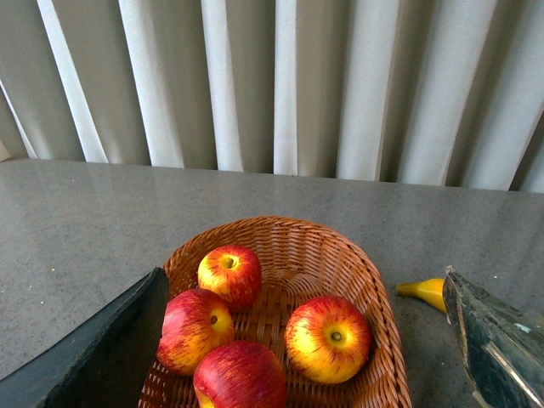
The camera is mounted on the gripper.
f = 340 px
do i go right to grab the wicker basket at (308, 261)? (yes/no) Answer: Yes.
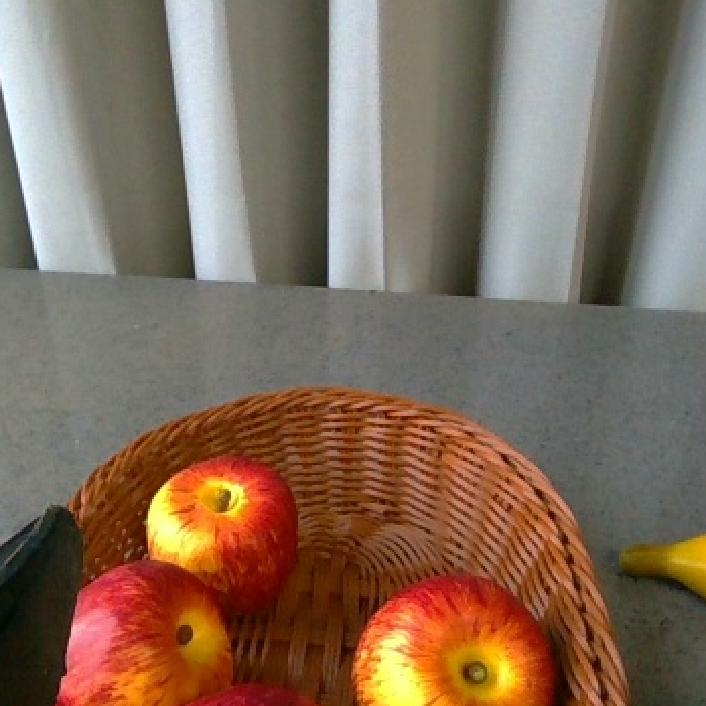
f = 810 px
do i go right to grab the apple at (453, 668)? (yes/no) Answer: Yes.
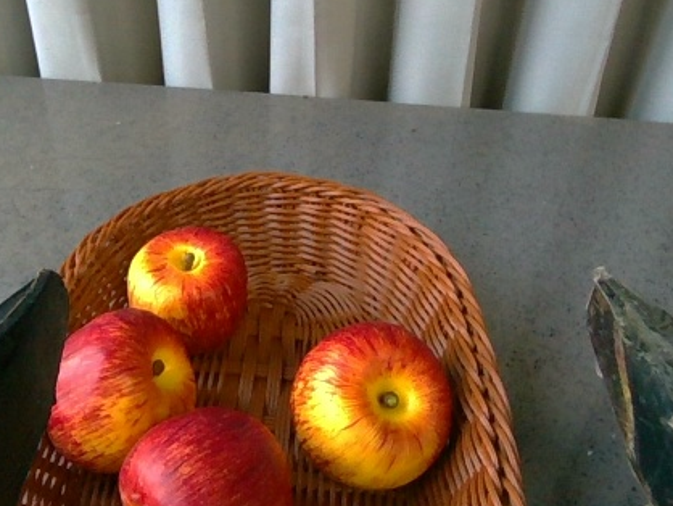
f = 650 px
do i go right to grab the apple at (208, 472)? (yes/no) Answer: No.
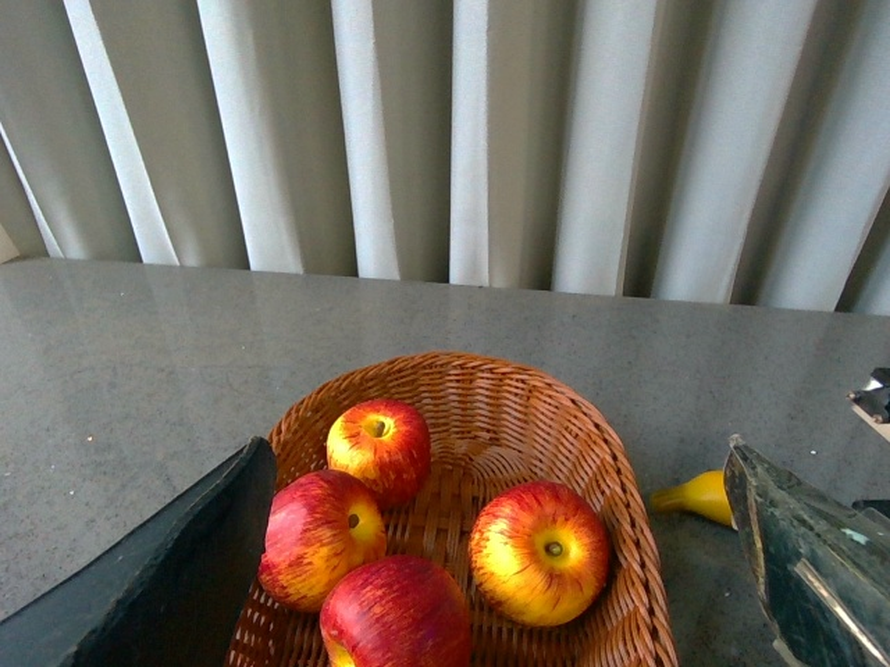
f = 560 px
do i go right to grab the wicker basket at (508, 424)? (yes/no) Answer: Yes.
